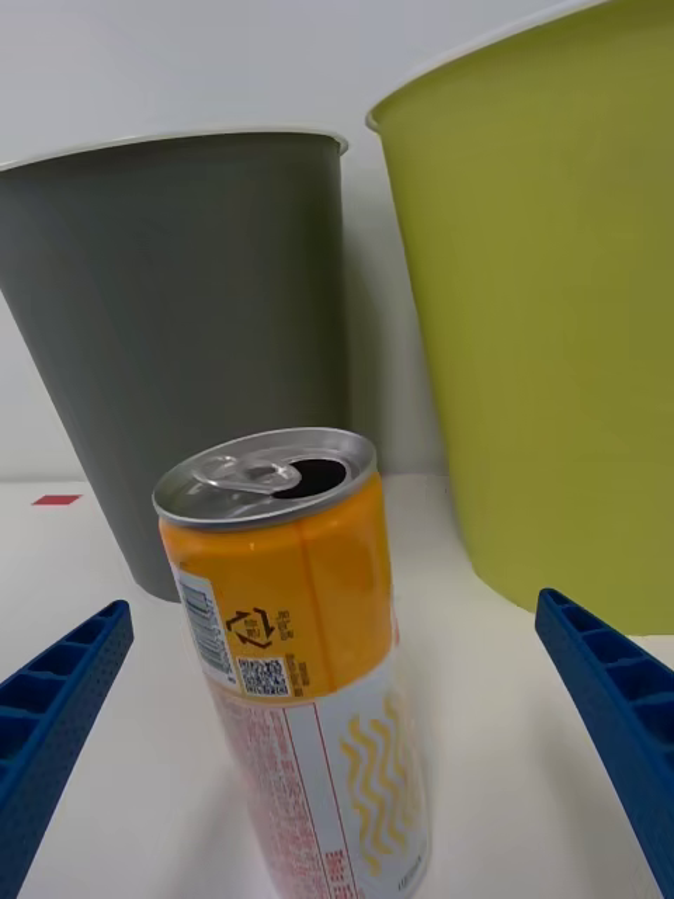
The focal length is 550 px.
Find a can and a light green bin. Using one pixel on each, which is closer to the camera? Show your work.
Can: pixel (295, 632), depth ~ 11.5 cm
Light green bin: pixel (549, 283), depth ~ 18.7 cm
Compare the depths: 11.5 < 18.7
Closer: can
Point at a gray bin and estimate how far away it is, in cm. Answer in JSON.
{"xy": [184, 325], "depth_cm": 24.0}
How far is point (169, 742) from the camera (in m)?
0.226
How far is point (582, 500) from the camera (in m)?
0.222
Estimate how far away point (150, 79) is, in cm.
36.0
